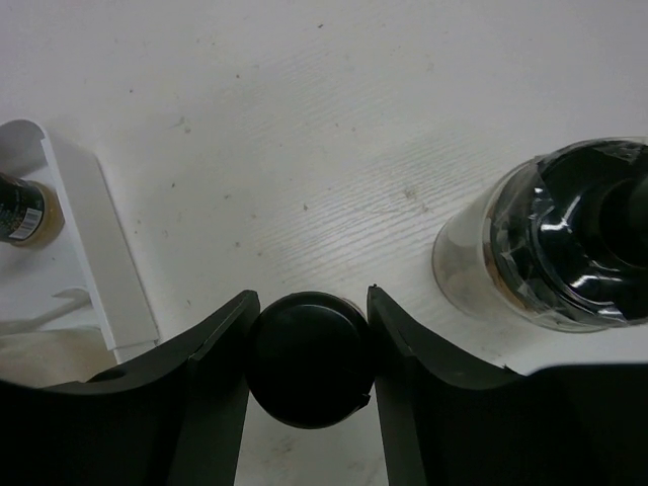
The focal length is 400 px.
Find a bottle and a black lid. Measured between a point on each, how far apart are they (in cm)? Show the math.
Bottle: at (30, 210), depth ≈ 21.9 cm
Black lid: at (309, 374), depth ≈ 11.5 cm
Offset in the image plane ≈ 16.9 cm
Depth offset = 21.9 − 11.5 = 10.4 cm
Total distance = √(offset in the image plane² + depth offset²) = √(16.9² + 10.4²) = 19.8 cm
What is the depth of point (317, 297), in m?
0.123
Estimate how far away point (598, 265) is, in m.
0.109
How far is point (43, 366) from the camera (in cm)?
16.9
